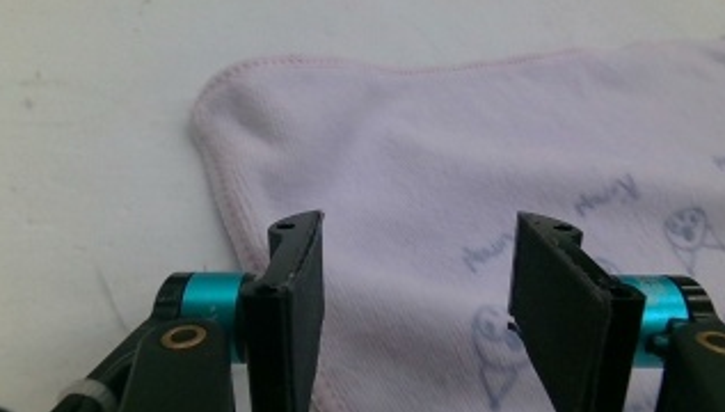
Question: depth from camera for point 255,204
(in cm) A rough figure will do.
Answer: 14 centimetres

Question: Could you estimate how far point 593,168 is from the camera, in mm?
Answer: 195 millimetres

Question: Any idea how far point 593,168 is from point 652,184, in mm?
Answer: 28 millimetres

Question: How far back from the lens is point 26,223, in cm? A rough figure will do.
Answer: 12 centimetres

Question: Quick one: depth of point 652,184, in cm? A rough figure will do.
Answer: 20 centimetres

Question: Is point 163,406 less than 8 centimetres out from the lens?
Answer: Yes

